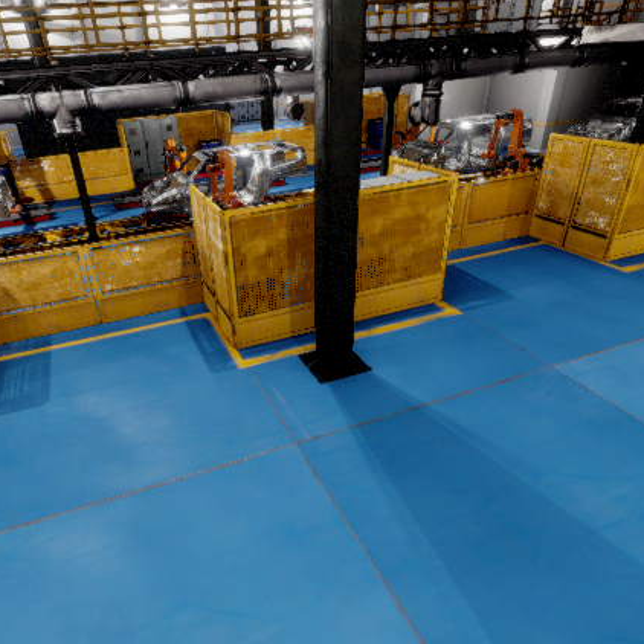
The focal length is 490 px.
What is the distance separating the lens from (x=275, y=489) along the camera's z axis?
5268 mm

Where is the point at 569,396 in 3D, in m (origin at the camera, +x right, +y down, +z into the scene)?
(3.22, 1.01, 6.88)

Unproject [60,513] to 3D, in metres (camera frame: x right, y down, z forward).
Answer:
(-2.84, 2.08, 4.85)

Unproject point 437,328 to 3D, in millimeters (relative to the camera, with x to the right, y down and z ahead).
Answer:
(1866, 151, 8500)

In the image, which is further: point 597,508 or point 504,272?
point 504,272

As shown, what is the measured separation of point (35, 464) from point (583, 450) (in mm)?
6468

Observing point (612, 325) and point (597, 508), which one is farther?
point (612, 325)

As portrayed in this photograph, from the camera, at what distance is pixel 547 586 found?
14.5 ft

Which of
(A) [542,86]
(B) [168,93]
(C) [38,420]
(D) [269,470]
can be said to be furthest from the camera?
(A) [542,86]

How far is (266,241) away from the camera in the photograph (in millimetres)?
7360

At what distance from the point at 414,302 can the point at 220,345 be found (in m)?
3.63

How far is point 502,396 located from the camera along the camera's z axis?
22.5ft

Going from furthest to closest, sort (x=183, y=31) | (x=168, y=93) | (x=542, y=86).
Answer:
(x=183, y=31)
(x=542, y=86)
(x=168, y=93)

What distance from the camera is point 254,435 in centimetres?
603

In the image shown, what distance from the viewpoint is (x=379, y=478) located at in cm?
546

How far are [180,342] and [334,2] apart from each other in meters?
5.23

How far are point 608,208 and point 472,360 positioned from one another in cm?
544

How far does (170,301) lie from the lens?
9134 millimetres

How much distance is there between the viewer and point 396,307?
905 cm

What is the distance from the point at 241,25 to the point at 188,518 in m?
34.9

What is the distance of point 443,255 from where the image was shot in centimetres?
903

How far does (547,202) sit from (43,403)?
11.2 m

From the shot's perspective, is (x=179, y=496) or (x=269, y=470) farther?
(x=269, y=470)
